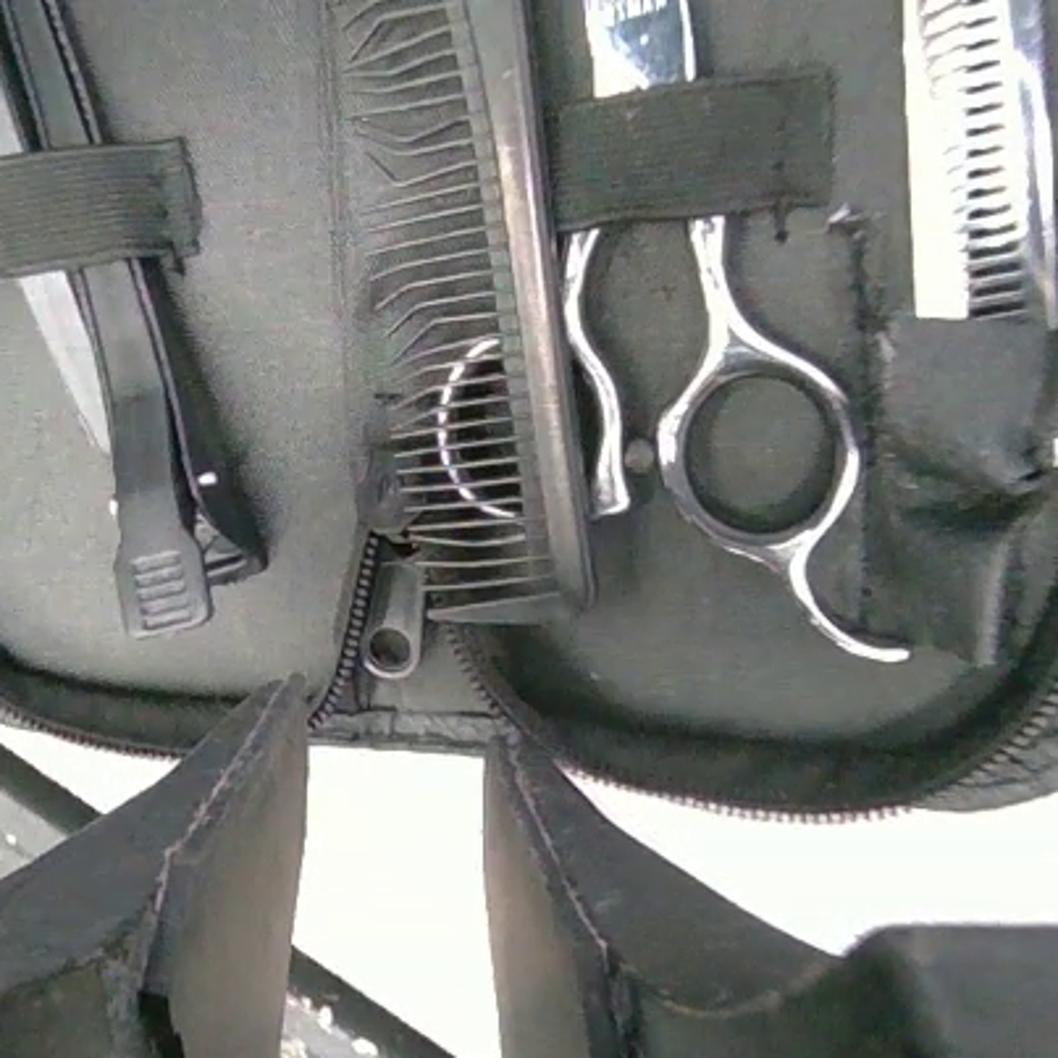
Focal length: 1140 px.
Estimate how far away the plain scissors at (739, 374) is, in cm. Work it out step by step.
True size ~ 4.8 cm
Edge pixels: (703, 220), (791, 590)
Size in the image = sqrt((791 - 703)**2 + (590 - 220)**2) = 380 px
Distance from the camera = focal length * true size / size in the image = 1140 * 4.8 / 380 = 14.4 cm
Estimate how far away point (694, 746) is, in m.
0.16
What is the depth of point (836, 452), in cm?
14.0
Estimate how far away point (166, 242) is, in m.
0.16
